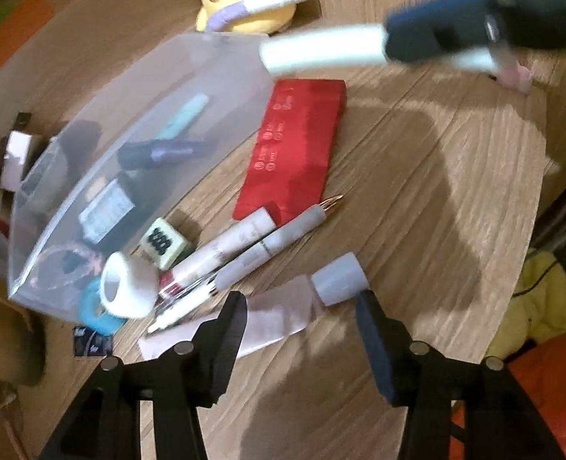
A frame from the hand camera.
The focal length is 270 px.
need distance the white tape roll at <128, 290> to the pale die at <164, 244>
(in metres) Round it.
Roughly 0.04 m
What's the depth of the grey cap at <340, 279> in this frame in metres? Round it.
Roughly 0.12 m
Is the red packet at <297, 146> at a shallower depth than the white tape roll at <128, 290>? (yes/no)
No
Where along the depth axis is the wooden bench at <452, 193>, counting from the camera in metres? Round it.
Roughly 0.14 m
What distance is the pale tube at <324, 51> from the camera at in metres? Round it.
Roughly 0.09 m
